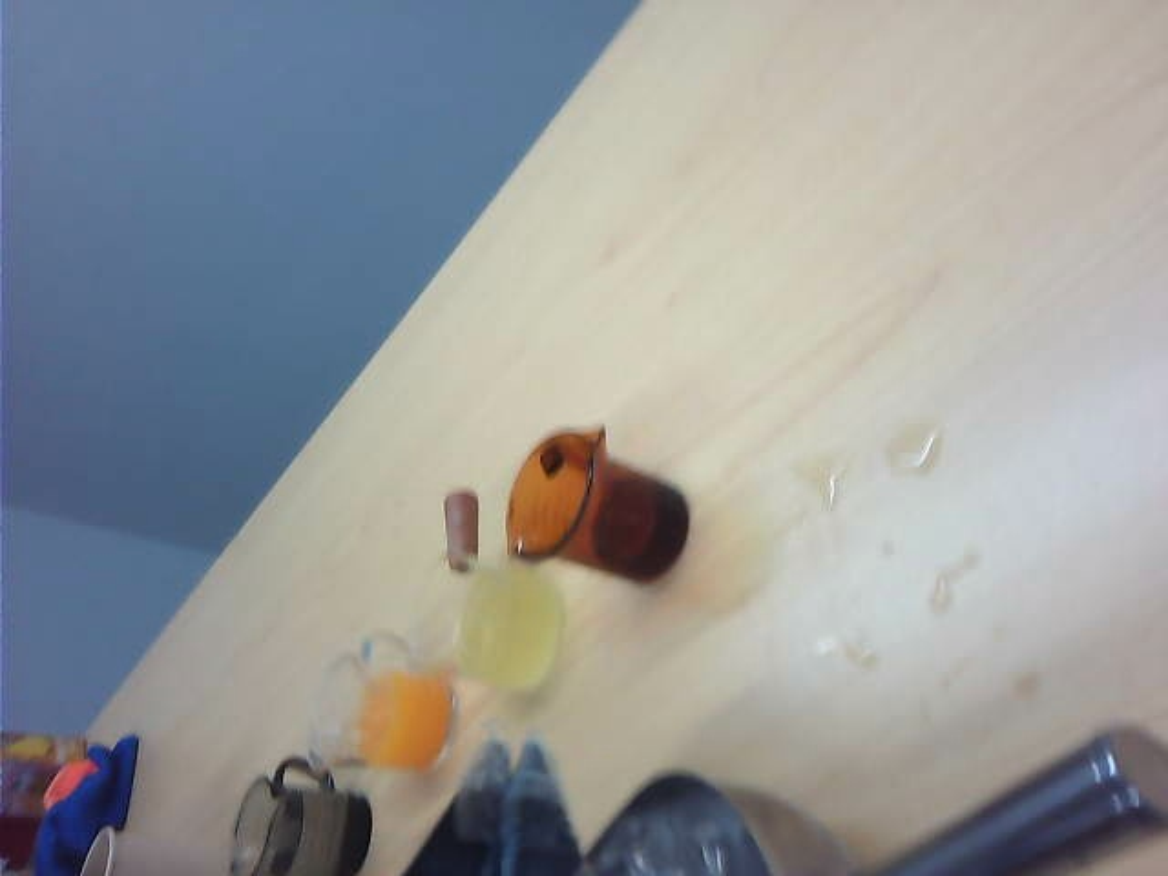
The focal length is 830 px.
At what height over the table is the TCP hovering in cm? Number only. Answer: 19.1
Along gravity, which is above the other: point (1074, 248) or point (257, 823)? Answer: point (257, 823)
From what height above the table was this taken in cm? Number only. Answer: 25.1
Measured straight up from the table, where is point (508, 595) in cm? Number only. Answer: 3.0
